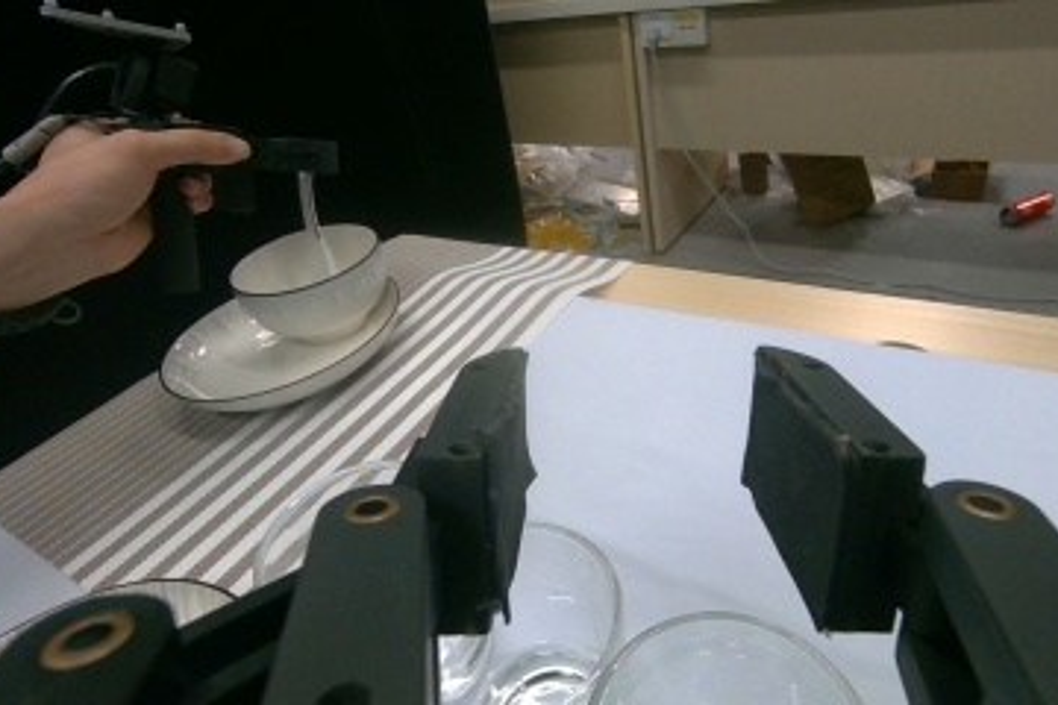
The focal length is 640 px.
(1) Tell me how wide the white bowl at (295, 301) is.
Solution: 10.3 centimetres
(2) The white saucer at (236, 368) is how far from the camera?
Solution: 50.3 centimetres
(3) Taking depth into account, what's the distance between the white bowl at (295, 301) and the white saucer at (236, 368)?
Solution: 9.9 centimetres
